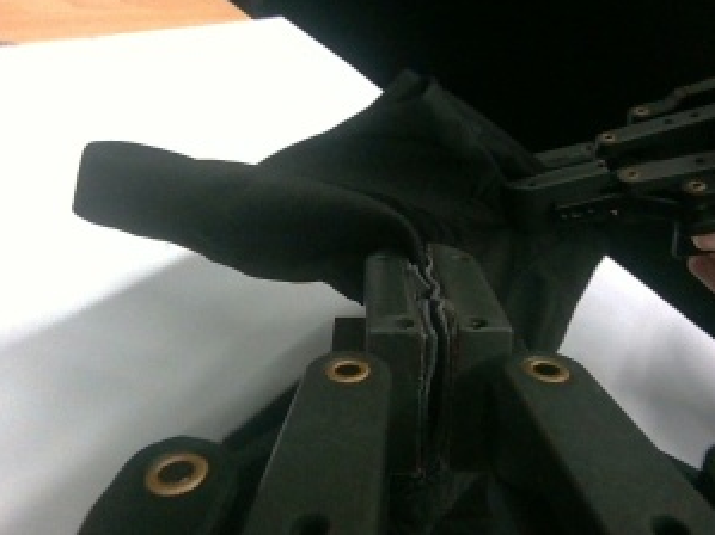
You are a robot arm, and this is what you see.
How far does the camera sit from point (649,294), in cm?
41.5cm from the camera.
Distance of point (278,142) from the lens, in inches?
14.2in from the camera.
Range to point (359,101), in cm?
That's 44.4cm.
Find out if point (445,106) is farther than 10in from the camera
No
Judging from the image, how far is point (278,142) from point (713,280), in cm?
It's about 26.9cm.
